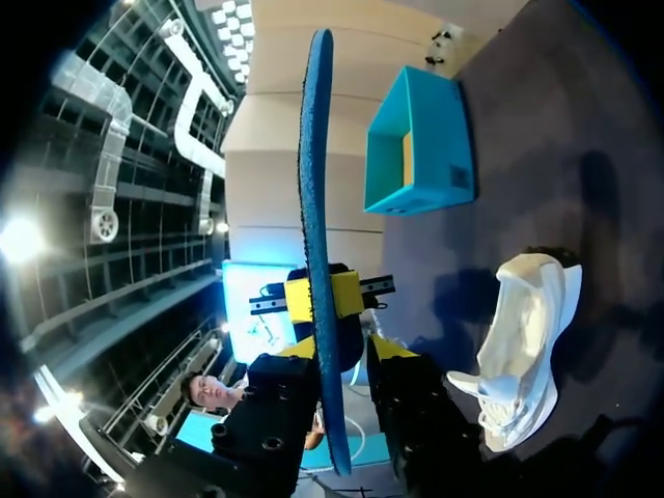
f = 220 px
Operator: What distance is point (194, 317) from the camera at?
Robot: roughly 553.3 centimeters
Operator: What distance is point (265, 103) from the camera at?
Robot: roughly 155.3 centimeters
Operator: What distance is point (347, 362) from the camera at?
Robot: roughly 20.6 centimeters
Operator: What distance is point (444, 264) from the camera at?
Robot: roughly 47.7 centimeters
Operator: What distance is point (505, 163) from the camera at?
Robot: roughly 27.1 centimeters
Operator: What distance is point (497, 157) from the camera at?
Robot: roughly 28.9 centimeters
